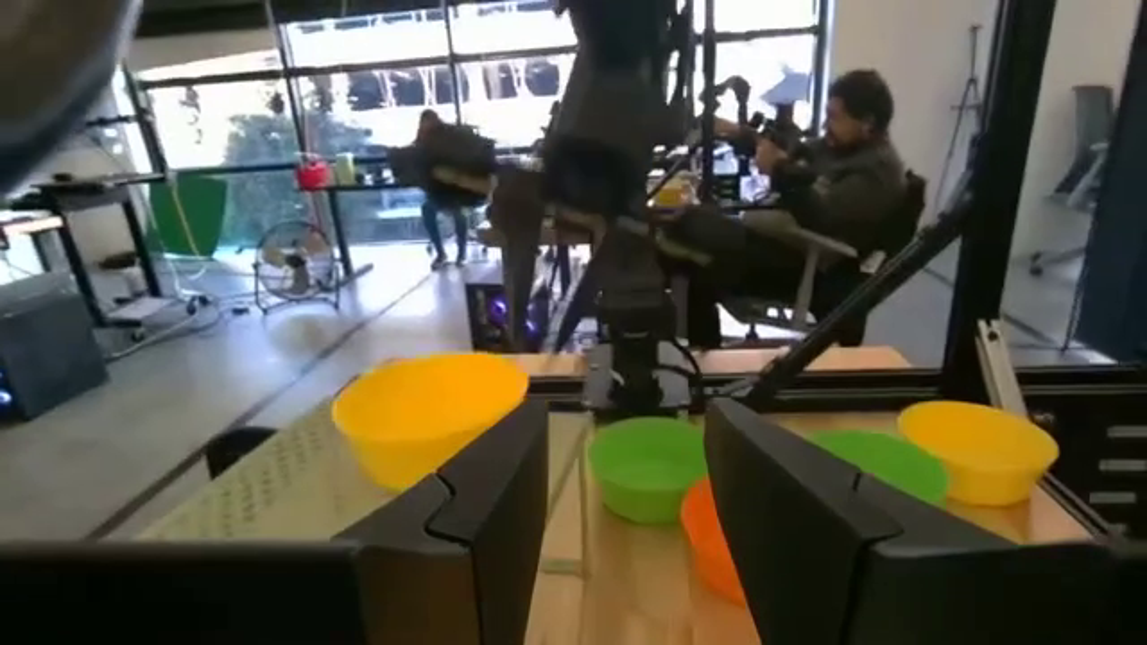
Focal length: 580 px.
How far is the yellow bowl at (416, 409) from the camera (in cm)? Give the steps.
Physical size ≈ 10.3 cm
Edges: (355, 454), (489, 354)
Size in pixels = √((489 − 355)² + (454 − 354)²) = 167 px
Depth = focal length × physical size ÷ size in pixels = 580 × 10.3 ÷ 167 = 35.8 cm
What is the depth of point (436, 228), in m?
4.343
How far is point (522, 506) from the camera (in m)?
0.080
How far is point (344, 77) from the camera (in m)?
4.092
